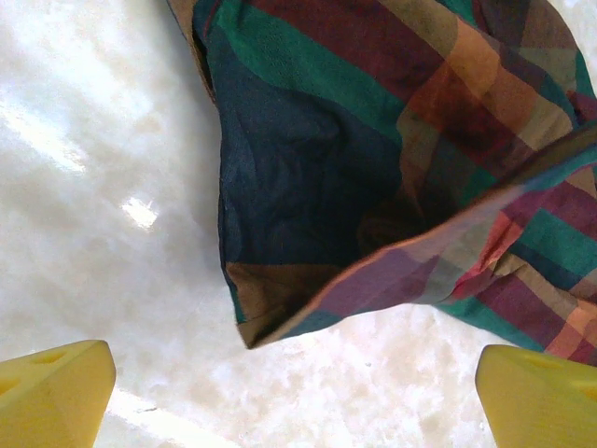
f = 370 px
<question>how much do i slide the jaws over and up or down so they're lined up on the plaid cloth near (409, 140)
(in inches)</question>
<answer>It needs 3.1 inches to the right and 0.5 inches up.</answer>
<question>What depth does the camera see the plaid cloth at? (in inches)</question>
<answer>Around 10.1 inches.</answer>
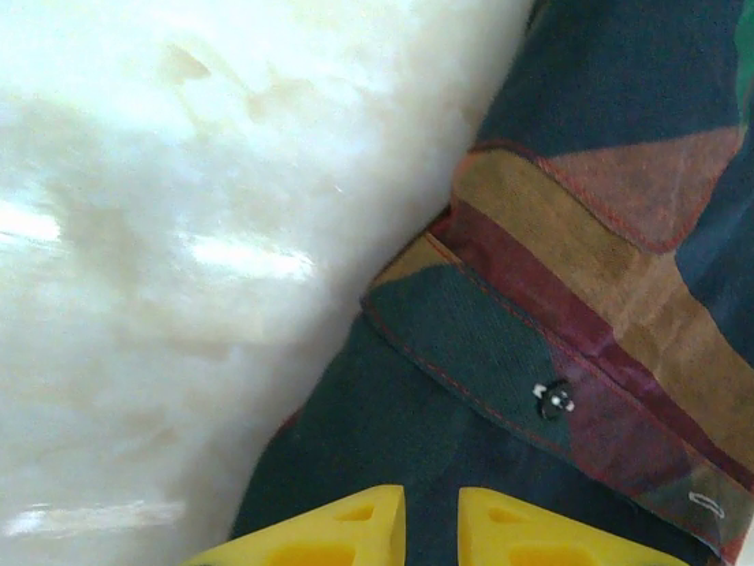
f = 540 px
<question>how much do i slide the jaws over and up or down so they're lined up on the plaid shirt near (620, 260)
(in inches)</question>
<answer>It needs 2.2 inches to the right and 0.7 inches up.</answer>
<question>What depth does the camera see the plaid shirt at? (in inches)</question>
<answer>Around 6.2 inches.</answer>
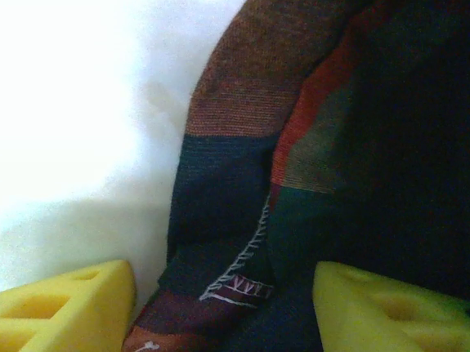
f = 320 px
<question>how much do i slide the jaws over and up or down so they're lined up on the cloth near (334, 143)
(in inches)</question>
<answer>It needs 1.2 inches to the right and 1.5 inches up.</answer>
<question>What depth does the camera see the cloth at? (in inches)</question>
<answer>Around 3.5 inches.</answer>
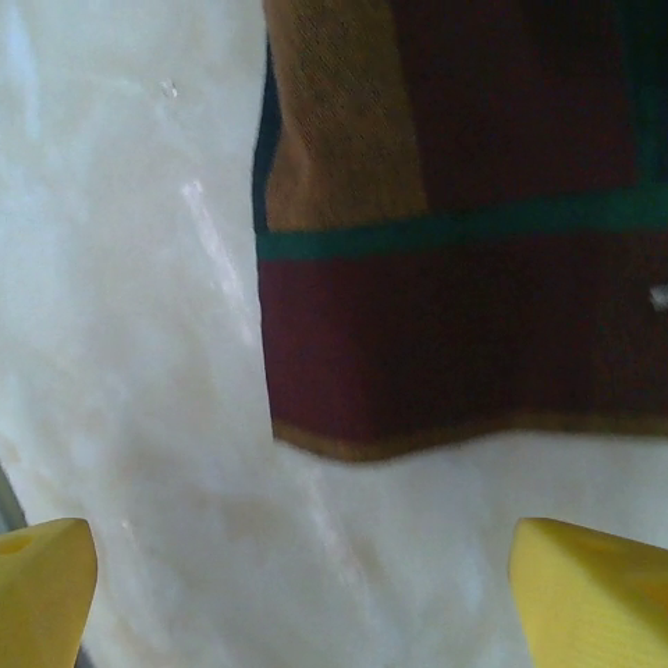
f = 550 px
<question>how much do i slide the jaws over and up or down so they're lined up on the plaid cloth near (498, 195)
(in inches)</question>
<answer>It needs 1.4 inches to the right and 2.1 inches up.</answer>
<question>What depth does the camera see the plaid cloth at? (in inches)</question>
<answer>Around 3.8 inches.</answer>
